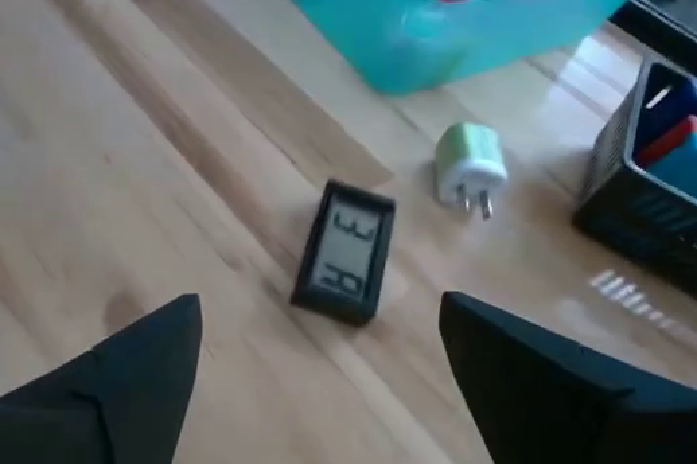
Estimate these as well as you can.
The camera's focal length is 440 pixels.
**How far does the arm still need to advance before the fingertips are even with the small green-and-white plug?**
About 11.7 cm.

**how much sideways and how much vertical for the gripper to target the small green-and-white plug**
Right: 7.8 cm; up: 1.4 cm.

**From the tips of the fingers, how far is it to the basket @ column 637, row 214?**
About 19.5 cm.

